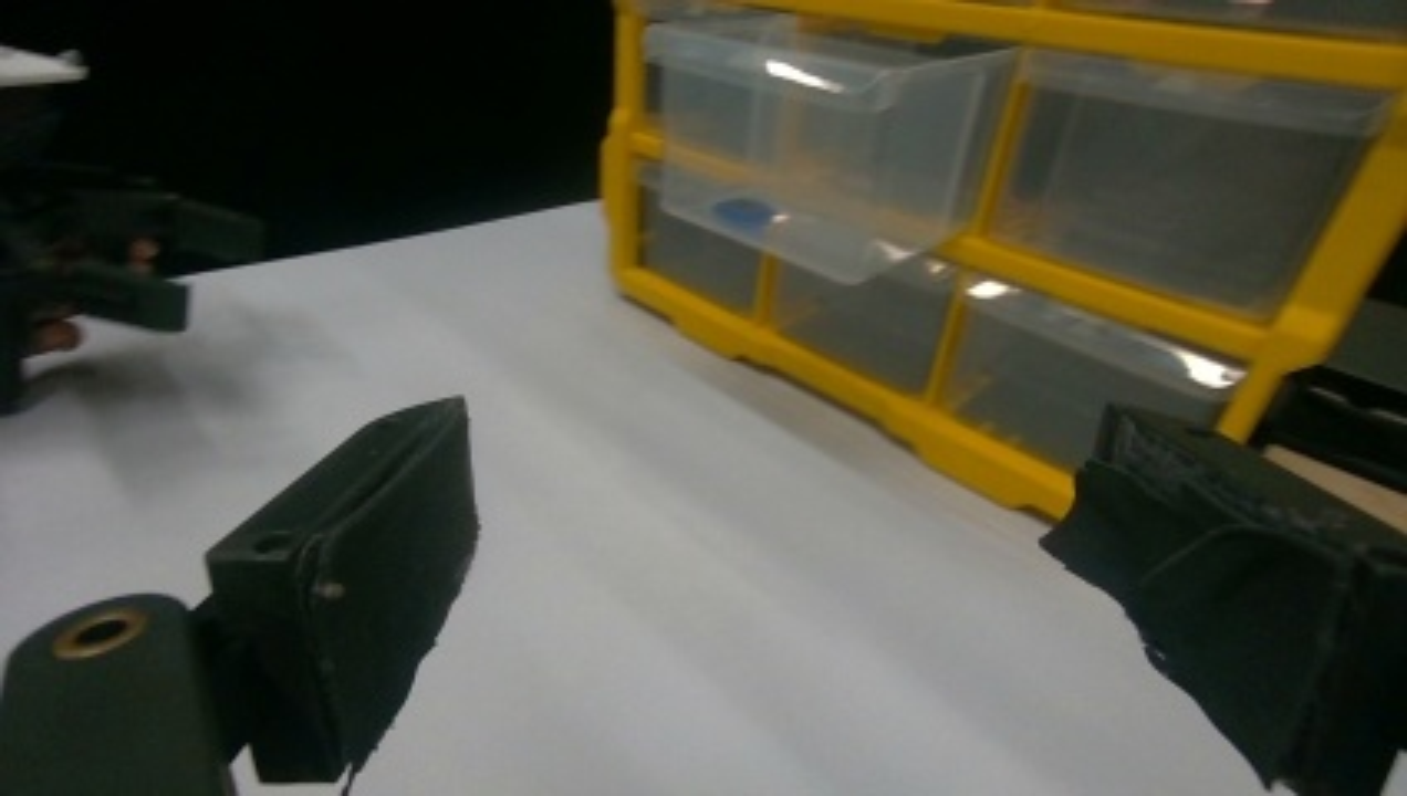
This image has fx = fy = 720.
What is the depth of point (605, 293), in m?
0.537
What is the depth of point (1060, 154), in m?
0.297
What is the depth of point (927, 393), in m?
0.379
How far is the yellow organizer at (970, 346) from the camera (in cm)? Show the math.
Physical span ≈ 40.4 cm
Edges: (612, 258), (1382, 258)
Apparent span = 1382 - 612 = 770 px
Depth = focal length · physical span / apparent span = 720 · 40.4 / 770 = 37.8 cm
